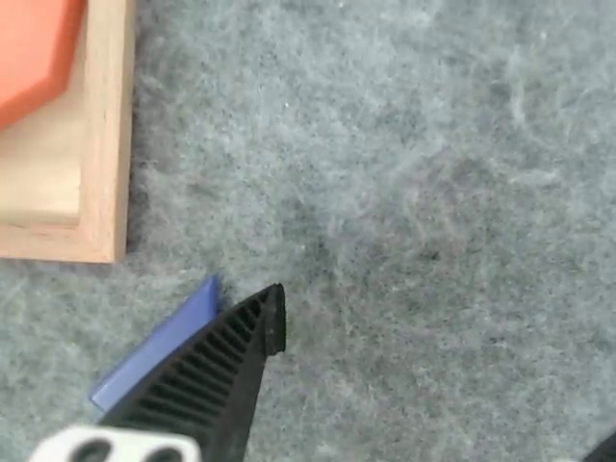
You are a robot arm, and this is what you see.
checking depth order, the spot at (241, 311) or the spot at (542, 160) nearer the camera?
=> spot at (241, 311)
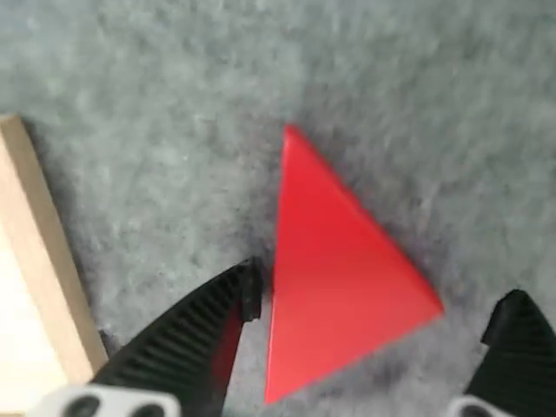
checking depth order, the spot at (384, 159) or the spot at (301, 358) nearer the camera?
=> spot at (384, 159)
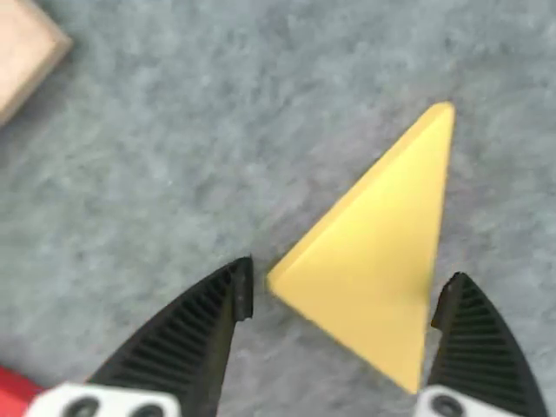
checking depth order, the spot at (489, 387) or the spot at (371, 404) nearer the camera?
=> spot at (489, 387)
